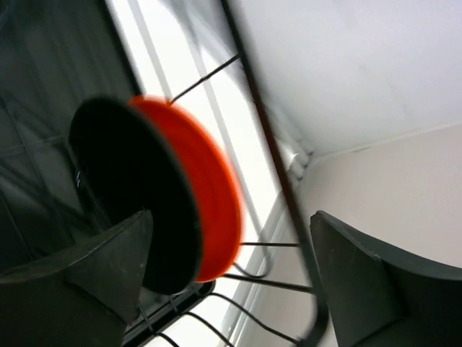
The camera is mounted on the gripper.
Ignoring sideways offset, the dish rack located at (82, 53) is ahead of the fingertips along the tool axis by nineteen centimetres.
